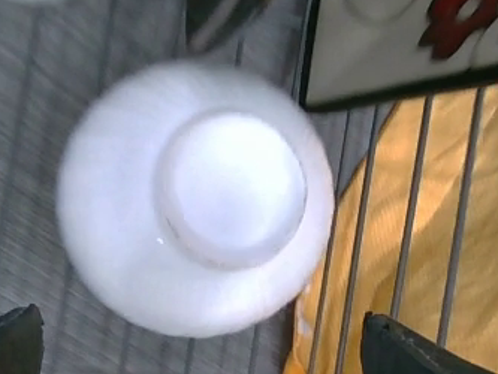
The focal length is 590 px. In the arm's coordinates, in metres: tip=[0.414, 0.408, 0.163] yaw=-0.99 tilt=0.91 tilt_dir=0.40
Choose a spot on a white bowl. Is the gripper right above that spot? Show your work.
White bowl: at (196, 202)
Where the gripper would land: (155, 305)
Gap right in the image ≈ 0.010 m
Gap up in the image ≈ 0.037 m
Image right, in the arm's axes = (cos(yaw), sin(yaw)) = (cos(-0.99), sin(-0.99)) = (0.549, -0.836)
Image up, in the arm's axes = (-sin(yaw), cos(yaw)) = (0.836, 0.549)
Move = gap right × image right + gap up × image up = 0.010 × (0.549, -0.836) + 0.037 × (0.836, 0.549) = (0.036, 0.012) m
Goal = tip + move = (0.414, 0.408) + (0.036, 0.012) = (0.450, 0.420) m
Length of the move = √(0.036² + 0.012²) = 0.038 m
Lined up (within 0.02 m)? 0.038 ≥ 0.02, so no
